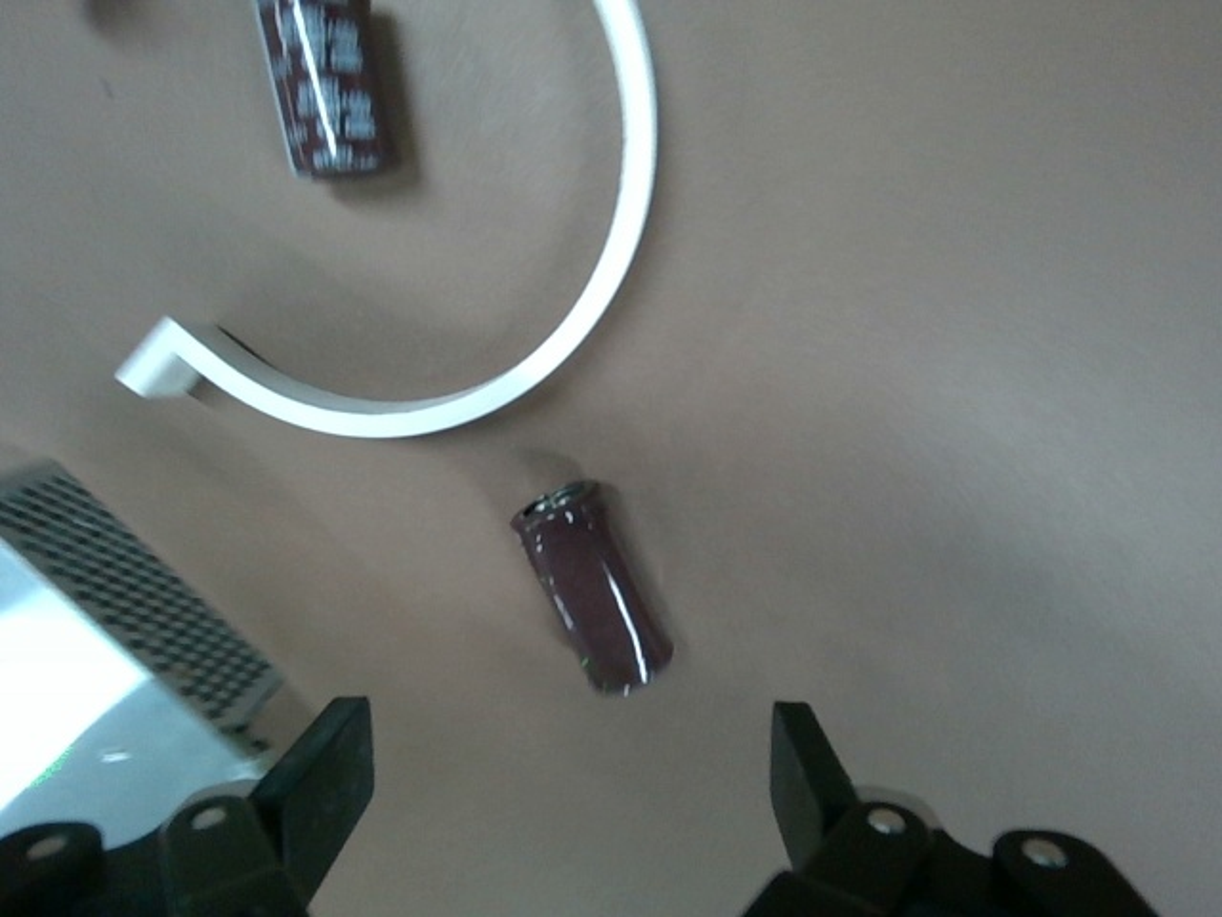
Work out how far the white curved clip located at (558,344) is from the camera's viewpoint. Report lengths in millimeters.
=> Approx. 212 mm
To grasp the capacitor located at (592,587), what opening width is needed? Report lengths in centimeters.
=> Approx. 2.7 cm
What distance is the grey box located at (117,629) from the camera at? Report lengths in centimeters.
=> Approx. 22.2 cm
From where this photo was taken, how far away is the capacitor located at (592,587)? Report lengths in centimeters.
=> Approx. 22.9 cm
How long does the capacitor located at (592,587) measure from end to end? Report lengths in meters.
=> Approx. 0.068 m
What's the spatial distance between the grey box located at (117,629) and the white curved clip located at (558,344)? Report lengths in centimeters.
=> Approx. 15.9 cm
